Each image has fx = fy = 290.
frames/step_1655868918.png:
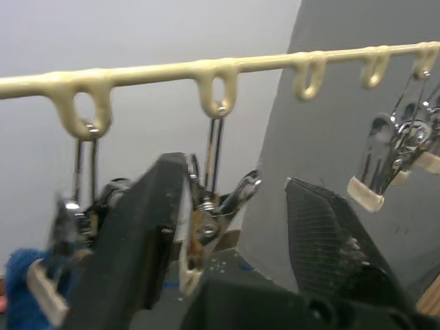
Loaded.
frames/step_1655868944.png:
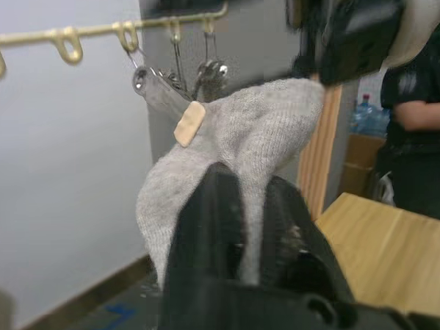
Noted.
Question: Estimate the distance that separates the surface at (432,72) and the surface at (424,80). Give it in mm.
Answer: approx 29 mm

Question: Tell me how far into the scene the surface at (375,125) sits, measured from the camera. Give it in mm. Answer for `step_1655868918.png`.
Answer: The camera is 188 mm from the surface at (375,125).

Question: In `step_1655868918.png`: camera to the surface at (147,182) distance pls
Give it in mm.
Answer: Looks like 80 mm.

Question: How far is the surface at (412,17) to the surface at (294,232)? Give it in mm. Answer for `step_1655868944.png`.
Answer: Close to 115 mm.

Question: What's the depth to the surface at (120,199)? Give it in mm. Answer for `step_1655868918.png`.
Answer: 72 mm, roughly.

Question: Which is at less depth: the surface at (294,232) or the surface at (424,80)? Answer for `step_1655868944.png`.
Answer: Should be the surface at (294,232).

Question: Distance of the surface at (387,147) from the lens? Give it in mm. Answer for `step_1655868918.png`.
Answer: Estimated at 183 mm.

